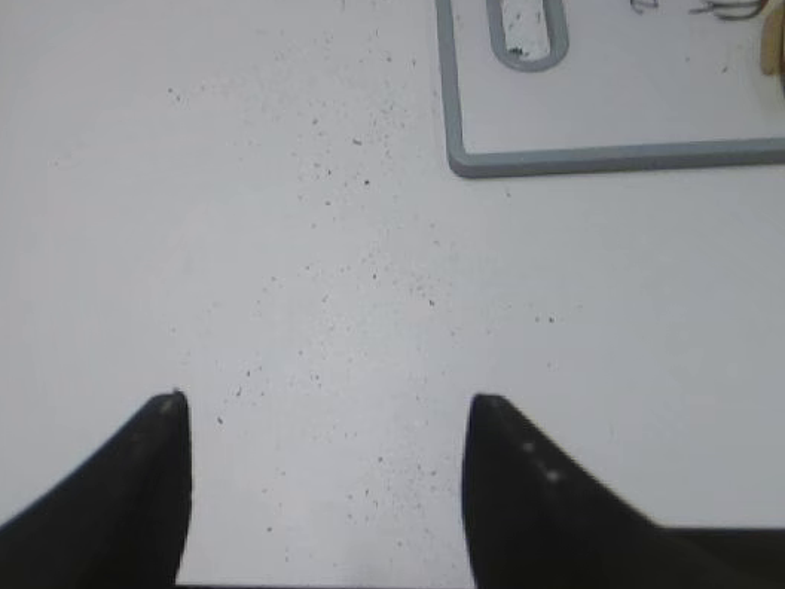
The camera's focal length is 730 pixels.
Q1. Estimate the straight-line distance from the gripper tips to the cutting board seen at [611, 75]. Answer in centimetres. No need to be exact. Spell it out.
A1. Thirty-three centimetres.

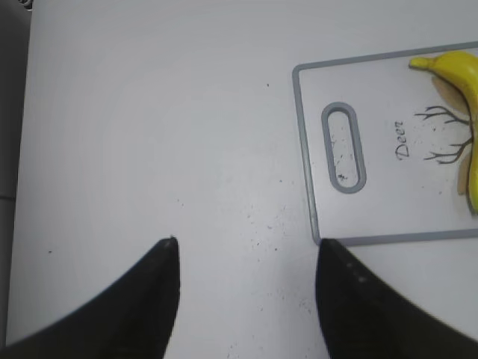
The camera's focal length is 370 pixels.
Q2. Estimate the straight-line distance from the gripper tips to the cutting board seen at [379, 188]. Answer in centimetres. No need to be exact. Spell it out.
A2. Thirty-three centimetres.

